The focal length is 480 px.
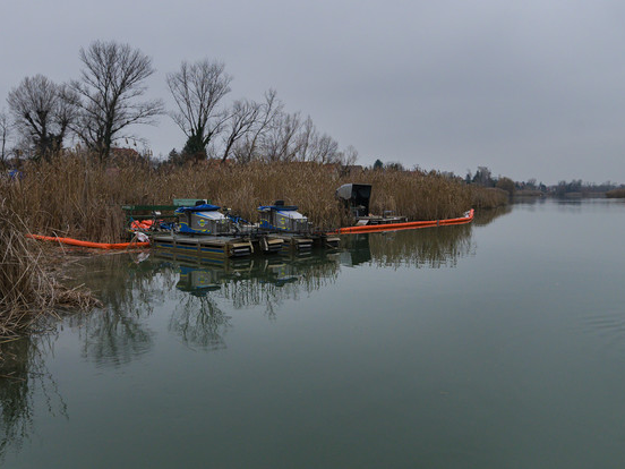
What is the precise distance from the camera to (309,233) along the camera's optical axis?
1223 cm

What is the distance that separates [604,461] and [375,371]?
1.75 metres

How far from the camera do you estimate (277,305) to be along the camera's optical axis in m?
6.38

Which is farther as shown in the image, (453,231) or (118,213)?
(453,231)

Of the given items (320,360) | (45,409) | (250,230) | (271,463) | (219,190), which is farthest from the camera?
(219,190)

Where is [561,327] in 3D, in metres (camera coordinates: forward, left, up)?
(5.27, -2.77, -1.04)

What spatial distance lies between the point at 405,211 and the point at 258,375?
17275 mm

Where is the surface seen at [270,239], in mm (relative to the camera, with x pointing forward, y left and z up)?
(10982, 976, -117)

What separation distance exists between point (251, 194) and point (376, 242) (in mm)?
4101

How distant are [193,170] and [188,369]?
14334 millimetres

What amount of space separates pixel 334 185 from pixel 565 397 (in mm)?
15486

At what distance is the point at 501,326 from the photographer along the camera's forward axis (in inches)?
209

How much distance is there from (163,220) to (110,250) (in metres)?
2.70

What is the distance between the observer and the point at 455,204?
75.0ft

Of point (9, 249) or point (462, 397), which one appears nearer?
point (462, 397)

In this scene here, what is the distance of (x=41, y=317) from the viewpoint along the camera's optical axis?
549 cm

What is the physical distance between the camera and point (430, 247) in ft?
41.4

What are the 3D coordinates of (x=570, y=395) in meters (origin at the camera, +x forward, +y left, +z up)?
(3.57, -1.95, -1.22)

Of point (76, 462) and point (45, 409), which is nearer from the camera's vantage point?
point (76, 462)

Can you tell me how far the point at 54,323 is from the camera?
5364 millimetres

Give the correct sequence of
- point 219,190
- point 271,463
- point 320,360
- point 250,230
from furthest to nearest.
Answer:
point 219,190, point 250,230, point 320,360, point 271,463

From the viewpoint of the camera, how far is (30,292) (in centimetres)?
543

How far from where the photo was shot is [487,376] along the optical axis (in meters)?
3.92
